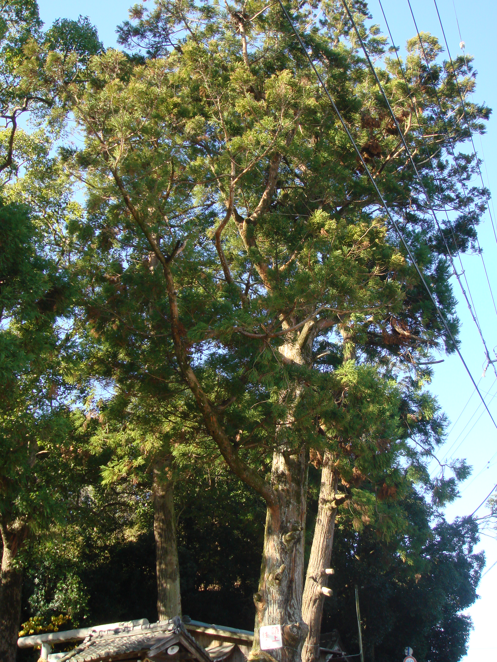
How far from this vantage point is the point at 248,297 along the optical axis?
7223 mm

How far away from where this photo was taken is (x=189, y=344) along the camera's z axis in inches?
235

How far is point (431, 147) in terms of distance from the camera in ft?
32.5

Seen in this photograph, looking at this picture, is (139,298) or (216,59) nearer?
(139,298)

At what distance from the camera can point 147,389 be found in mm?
6238

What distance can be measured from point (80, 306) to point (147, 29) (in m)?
6.59

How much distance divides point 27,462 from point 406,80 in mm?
8602

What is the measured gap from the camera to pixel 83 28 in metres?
10.6

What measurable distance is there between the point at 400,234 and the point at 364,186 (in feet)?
7.84

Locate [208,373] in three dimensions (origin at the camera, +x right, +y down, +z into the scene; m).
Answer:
(-0.48, 0.51, 6.40)

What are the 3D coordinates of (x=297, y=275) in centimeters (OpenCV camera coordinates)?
(53, -60, 580)

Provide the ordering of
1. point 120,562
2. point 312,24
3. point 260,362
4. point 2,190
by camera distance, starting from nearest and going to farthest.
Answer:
point 260,362
point 2,190
point 312,24
point 120,562

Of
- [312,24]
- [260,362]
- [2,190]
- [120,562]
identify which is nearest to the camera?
[260,362]

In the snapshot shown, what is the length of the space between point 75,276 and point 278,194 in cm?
458

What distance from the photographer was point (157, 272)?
244 inches

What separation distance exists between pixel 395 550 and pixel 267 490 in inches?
340

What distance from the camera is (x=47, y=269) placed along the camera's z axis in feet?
19.2

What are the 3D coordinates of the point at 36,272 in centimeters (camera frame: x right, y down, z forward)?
(-220, -61, 555)

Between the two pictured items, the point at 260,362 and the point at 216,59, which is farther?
the point at 216,59

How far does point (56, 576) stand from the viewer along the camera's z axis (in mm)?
11328

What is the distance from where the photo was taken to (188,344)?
589 centimetres

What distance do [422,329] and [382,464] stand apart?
2884mm

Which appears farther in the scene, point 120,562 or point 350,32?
point 120,562
